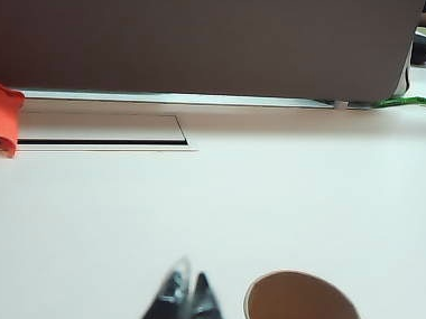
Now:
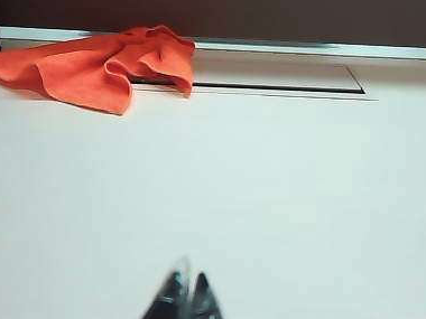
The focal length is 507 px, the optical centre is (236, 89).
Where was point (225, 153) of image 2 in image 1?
[45, 219]
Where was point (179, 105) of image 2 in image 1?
[2, 166]
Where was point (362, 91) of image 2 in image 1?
[185, 141]
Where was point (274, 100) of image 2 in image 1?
[101, 155]
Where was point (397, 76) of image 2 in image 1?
[219, 124]
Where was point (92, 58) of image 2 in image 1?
out of view
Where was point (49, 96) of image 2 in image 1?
out of view
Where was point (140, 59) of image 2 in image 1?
out of view
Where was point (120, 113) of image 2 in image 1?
out of view
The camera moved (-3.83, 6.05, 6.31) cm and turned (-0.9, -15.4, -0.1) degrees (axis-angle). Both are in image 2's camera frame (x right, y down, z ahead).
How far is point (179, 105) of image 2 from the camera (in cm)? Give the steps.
In image 1: (2, 166)
Lens distortion: small
With the camera's turn undone = (2, 166) rotated by (0.9, 15.4, 0.1) degrees = (152, 152)
Shift in y = 152 - 105 = 47 px
Pixels from centre = 152 - 89 = 63 px
Depth = (focal length × move down - pixels from centre × move ahead) / shift = (507 × 6.05 - 63 × 6.31) / 47 = (3067.35 - 397.53) / 47 = 2669.82 / 47 = 56.8 cm
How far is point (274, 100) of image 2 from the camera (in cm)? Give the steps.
In image 1: (101, 155)
Lens distortion: small
With the camera's turn undone = (101, 155) rotated by (0.9, 15.4, 0.1) degrees = (240, 145)
Shift in y = 145 - 100 = 45 px
Pixels from centre = 145 - 89 = 56 px
Depth = (focal length × move down - pixels from centre × move ahead) / shift = (507 × 6.05 - 56 × 6.31) / 45 = (3067.35 - 353.36) / 45 = 2713.99 / 45 = 60.3 cm
